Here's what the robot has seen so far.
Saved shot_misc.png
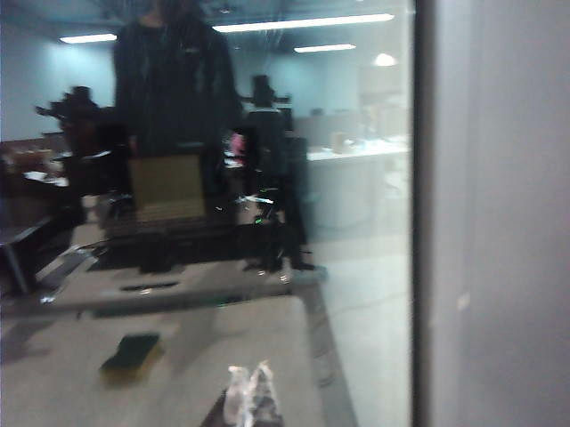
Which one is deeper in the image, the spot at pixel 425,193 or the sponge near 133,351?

the sponge near 133,351

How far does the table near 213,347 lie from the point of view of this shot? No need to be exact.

77 centimeters

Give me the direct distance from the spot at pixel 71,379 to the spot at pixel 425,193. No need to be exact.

67 centimeters

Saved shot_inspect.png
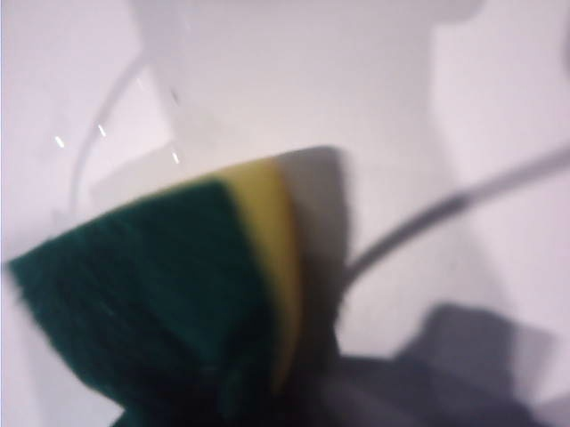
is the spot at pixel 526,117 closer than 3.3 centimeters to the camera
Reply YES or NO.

NO

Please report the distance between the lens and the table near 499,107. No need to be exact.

7 centimeters

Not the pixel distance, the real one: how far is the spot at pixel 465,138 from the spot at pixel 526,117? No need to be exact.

1 centimeter

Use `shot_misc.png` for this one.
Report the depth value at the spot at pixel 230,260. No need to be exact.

112 centimeters

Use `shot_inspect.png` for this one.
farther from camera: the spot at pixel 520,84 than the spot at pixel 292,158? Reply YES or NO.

NO

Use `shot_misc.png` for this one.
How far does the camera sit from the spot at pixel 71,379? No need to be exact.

70 centimeters

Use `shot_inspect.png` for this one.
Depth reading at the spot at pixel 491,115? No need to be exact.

7 centimeters

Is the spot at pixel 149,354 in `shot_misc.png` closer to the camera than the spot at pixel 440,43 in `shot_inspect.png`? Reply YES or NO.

NO

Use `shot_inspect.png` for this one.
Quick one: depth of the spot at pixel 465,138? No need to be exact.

7 centimeters

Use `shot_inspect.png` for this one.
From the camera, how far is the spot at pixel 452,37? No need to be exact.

7 centimeters

